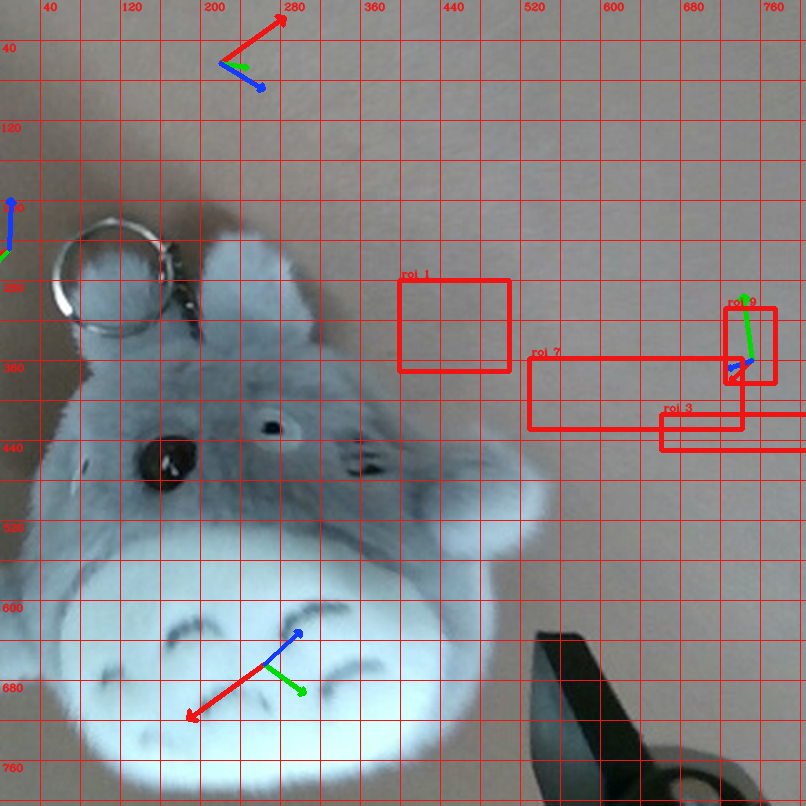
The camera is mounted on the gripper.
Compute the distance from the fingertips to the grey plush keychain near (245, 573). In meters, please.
0.03 metres
